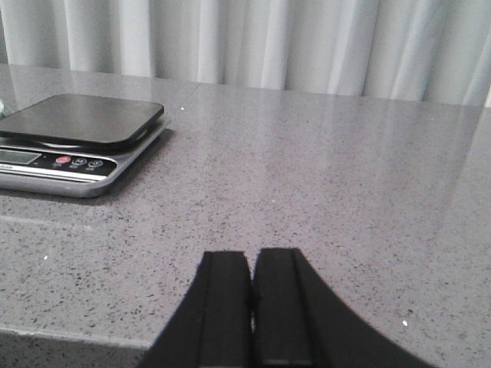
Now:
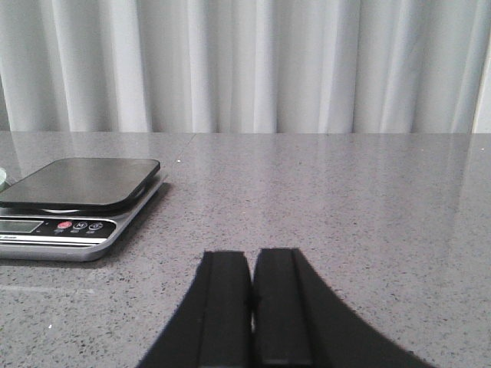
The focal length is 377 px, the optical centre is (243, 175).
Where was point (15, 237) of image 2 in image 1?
[11, 167]
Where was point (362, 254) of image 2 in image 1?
[366, 214]
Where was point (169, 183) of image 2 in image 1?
[172, 130]
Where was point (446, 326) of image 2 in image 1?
[446, 290]
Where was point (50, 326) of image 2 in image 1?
[45, 257]
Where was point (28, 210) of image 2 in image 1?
[25, 141]
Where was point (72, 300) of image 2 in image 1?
[69, 234]
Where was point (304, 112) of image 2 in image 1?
[315, 70]
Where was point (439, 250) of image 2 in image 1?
[444, 216]
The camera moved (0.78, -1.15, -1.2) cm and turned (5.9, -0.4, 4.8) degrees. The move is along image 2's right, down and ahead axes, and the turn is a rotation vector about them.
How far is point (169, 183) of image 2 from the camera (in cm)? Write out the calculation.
In image 1: (172, 130)
Lens distortion: small
Corrected for the turn = (172, 130) rotated by (-5.9, 0.4, -4.8) degrees = (173, 175)
Disparity in y = 175 − 183 = -8 px, too small to triangulate
Depth ≈ 50.7 cm
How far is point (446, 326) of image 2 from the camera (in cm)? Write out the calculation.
In image 1: (446, 290)
Lens distortion: small
Corrected for the turn = (446, 290) rotated by (-5.9, 0.4, -4.8) degrees = (468, 316)
Disparity in x = 468 − 446 = 22 px
Pixels from centre = 468 − 243 = 225 px
Depth = (focal length × move right − pixels from centre × move ahead) ÷ disparity = (377 × 0.78 − 225 × (-1.2)) ÷ 22 = (294.06 − (-270)) ÷ 22 = 564.06 ÷ 22 = 25.6 cm
